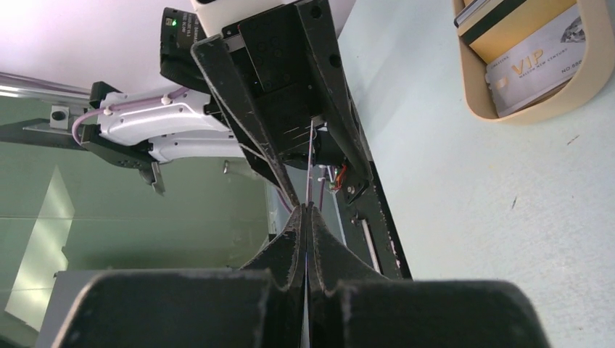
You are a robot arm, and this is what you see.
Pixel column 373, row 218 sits 50 centimetres from the camera.
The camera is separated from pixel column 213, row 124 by 38 centimetres.
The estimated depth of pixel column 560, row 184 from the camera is 25 centimetres.
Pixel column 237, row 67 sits 20 centimetres from the camera.
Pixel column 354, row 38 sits 61 centimetres from the camera.
